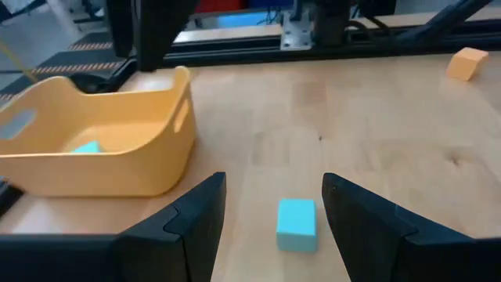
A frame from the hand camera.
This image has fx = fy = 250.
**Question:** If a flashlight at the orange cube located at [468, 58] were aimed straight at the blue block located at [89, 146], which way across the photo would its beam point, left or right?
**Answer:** left

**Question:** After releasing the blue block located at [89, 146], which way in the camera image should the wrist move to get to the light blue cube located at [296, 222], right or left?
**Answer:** right

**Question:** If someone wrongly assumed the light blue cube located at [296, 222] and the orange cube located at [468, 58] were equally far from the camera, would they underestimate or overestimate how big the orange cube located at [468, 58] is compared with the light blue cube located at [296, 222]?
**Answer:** underestimate

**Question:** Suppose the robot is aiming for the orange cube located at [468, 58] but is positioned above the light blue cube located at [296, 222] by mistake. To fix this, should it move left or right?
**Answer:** right

